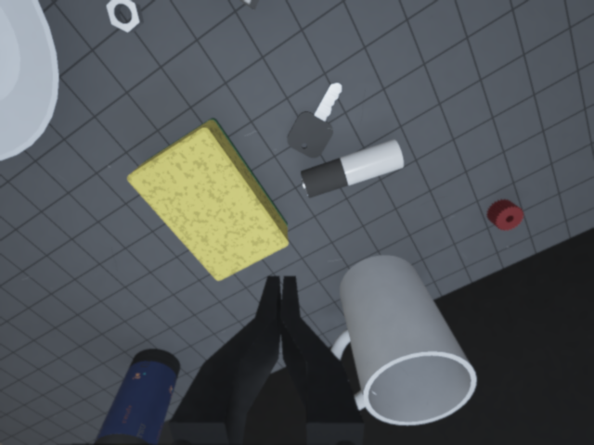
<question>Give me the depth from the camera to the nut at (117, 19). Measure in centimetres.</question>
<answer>20.0 cm</answer>
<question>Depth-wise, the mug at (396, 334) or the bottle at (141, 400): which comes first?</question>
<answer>the mug</answer>
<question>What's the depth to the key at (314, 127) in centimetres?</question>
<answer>23.7 cm</answer>
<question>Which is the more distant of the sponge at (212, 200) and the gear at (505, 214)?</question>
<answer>the gear</answer>
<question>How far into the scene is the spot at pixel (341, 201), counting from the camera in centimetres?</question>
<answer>26.9 cm</answer>
